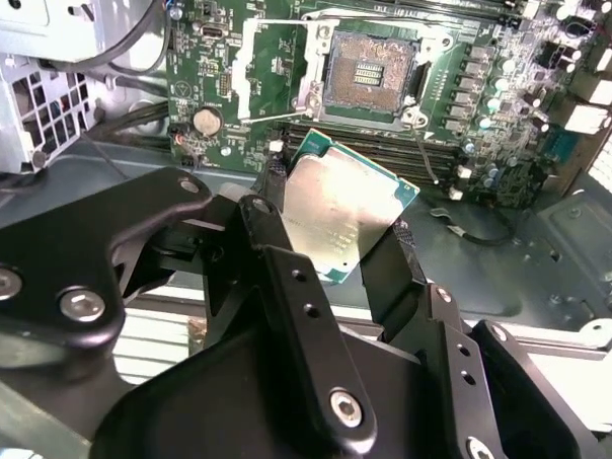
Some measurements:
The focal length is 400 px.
depth of the spot at x=473, y=233
Tell me briefly.
Roughly 0.308m.
Is it the spot at x=8, y=99 or the spot at x=490, y=175 that's farther from the camera? Tell me briefly.
the spot at x=490, y=175
Range to the spot at x=448, y=386? Tell me briefly.
0.080m, roughly.
What's the distance from my viewpoint to the spot at x=81, y=247? Tell me briefly.
Approximately 0.071m.
From this vantage point, how far off is the spot at x=240, y=261? Answer in a sentence.
I'd say 0.102m.
How far would I have to move to get from the spot at x=8, y=99 to the spot at x=473, y=233 in a straight line? Tell me briefly.
About 0.316m, straight-line.
At what distance from the camera does the spot at x=65, y=36 appear? Tell me briefly.
Depth: 0.198m.
how far away is the spot at x=65, y=36 from the spot at x=81, y=247
Tell me briefly.
Around 0.180m, point to point.
